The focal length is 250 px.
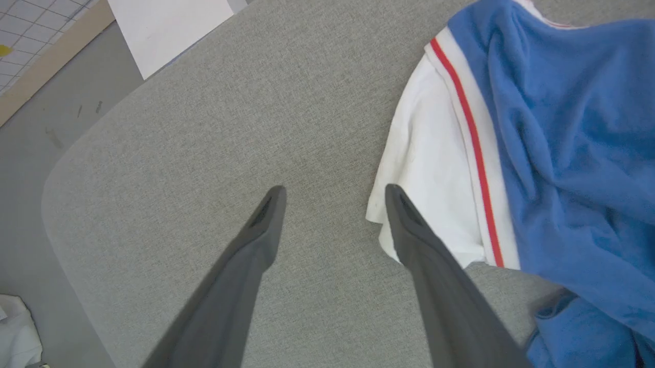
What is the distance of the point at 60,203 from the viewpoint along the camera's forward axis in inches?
9.67

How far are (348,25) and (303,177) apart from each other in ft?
0.363

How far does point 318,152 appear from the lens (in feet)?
0.591

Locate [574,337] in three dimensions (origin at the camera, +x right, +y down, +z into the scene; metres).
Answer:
(0.169, 0.112, 0.157)

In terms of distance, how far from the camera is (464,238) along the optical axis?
0.168 meters

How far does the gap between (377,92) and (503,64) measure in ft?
0.261

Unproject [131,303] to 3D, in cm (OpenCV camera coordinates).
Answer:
(-18.9, 12.7, 23.4)

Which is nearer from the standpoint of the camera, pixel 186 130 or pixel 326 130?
pixel 326 130

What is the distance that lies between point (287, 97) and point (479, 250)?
0.566 feet

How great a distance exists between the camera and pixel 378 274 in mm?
182

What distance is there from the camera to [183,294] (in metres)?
0.218

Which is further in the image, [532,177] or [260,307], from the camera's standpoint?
[260,307]

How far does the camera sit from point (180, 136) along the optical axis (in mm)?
202

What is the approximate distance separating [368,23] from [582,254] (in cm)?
19.6

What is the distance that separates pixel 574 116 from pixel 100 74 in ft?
2.967

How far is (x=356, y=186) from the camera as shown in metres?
0.177

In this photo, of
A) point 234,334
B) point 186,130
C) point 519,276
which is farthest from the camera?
point 186,130

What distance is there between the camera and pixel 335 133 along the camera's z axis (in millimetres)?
177

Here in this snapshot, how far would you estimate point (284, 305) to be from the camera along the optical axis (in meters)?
0.199

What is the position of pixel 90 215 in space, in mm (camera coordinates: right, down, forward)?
(-229, 41, 234)

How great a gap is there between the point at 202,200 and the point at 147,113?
0.090m

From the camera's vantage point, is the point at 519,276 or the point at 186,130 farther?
the point at 186,130

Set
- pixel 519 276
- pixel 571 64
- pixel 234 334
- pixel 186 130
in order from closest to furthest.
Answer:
pixel 234 334 → pixel 571 64 → pixel 519 276 → pixel 186 130
